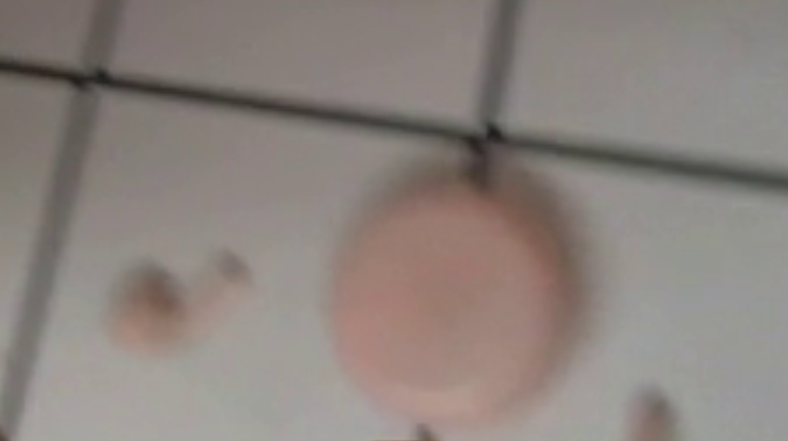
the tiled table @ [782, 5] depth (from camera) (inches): 11.2
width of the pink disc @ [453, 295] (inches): 1.9
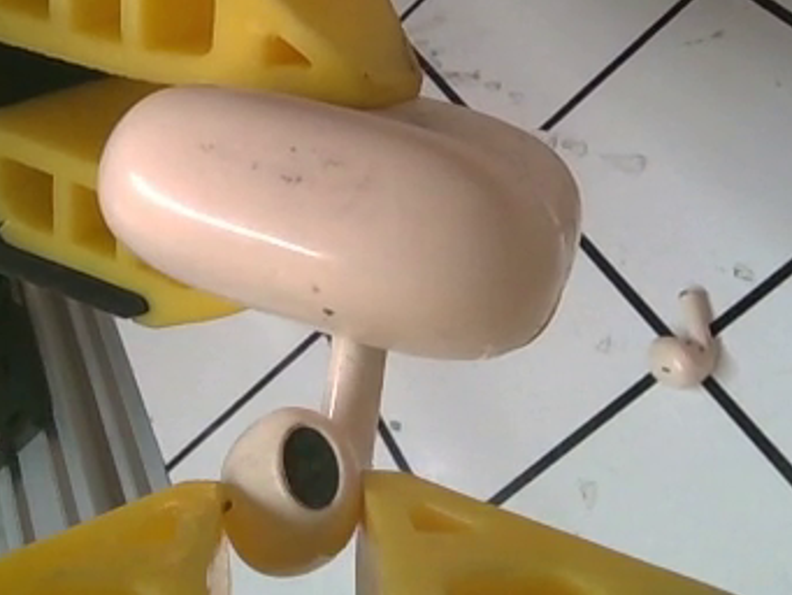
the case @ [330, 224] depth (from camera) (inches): 3.4
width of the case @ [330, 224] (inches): 0.9
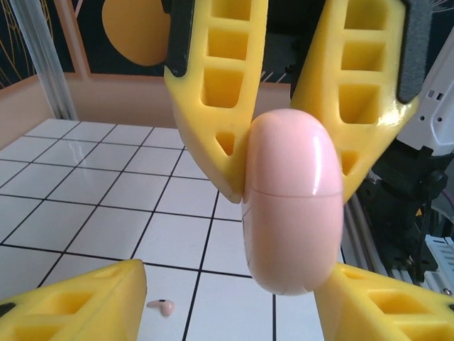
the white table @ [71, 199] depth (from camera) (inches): 19.4
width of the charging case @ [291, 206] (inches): 0.9
